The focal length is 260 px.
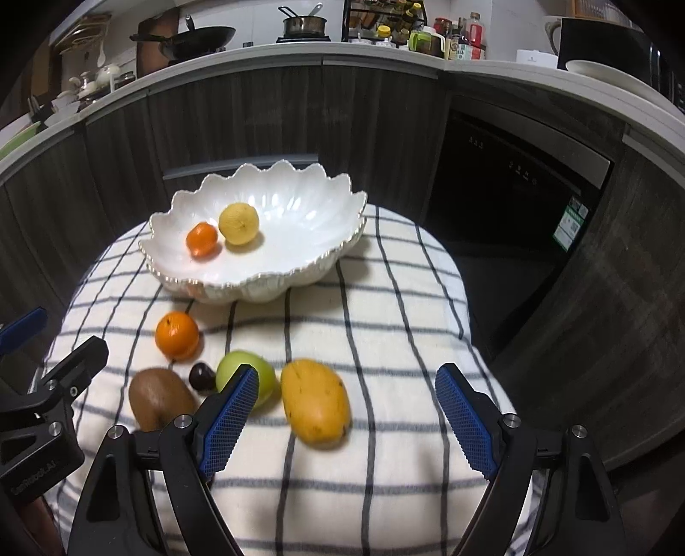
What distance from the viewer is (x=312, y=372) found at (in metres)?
0.193

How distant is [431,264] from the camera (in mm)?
336

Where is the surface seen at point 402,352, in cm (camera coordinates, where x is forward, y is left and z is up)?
(24.4, -5.3, -5.5)

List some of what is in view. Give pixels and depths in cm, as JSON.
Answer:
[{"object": "mango", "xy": [316, 402], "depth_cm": 17.2}]

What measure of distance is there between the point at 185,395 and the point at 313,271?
6.08 inches

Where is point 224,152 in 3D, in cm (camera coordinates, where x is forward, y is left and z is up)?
(72.5, 41.0, 48.1)

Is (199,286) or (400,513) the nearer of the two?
(400,513)

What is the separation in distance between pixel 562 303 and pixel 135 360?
1.993 feet

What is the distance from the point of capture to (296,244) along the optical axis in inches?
13.42

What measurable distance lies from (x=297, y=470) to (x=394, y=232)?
1.091ft

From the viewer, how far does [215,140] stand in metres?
0.687

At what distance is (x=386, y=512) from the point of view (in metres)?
0.143

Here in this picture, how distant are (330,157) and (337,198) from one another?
1.787 ft

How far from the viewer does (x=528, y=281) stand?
0.433 meters

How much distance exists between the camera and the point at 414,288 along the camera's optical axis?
0.999 feet

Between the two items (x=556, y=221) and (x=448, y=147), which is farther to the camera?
(x=448, y=147)

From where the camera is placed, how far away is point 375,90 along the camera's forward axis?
2.049 ft

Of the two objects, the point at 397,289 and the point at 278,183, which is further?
the point at 278,183
